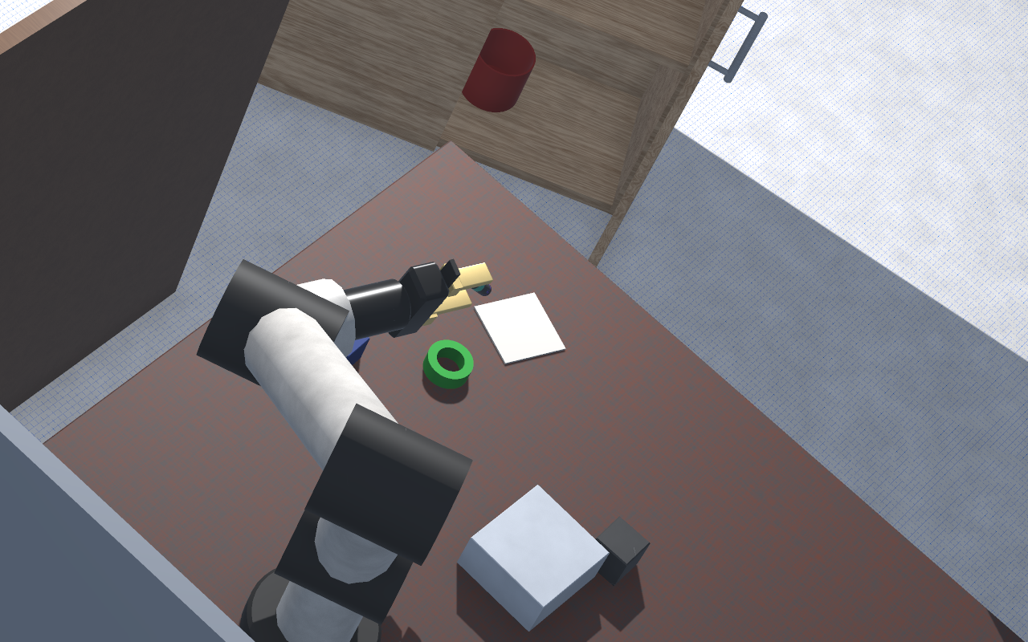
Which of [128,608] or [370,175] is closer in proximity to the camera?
[128,608]

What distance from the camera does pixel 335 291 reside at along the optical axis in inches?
127.43

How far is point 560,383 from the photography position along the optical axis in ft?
11.912

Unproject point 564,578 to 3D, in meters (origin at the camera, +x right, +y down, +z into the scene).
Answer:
(0.052, 0.268, 3.412)

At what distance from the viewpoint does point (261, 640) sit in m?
3.270

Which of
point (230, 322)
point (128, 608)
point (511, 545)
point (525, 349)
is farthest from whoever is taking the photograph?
point (525, 349)

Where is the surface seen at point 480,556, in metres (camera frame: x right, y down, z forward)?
(-0.035, 0.245, 3.411)

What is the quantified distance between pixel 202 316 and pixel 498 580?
3.306 feet

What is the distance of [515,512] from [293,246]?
1.060 m

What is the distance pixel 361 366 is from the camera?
3.557 m

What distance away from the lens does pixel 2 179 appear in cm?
353.6

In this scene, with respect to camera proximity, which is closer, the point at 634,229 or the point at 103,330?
the point at 103,330

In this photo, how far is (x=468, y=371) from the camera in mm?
3575

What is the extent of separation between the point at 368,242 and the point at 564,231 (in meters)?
0.949

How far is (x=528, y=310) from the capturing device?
3674mm

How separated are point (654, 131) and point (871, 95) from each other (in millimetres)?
574

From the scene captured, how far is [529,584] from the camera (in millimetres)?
3394

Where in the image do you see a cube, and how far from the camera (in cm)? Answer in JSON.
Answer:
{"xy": [621, 550], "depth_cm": 346.5}
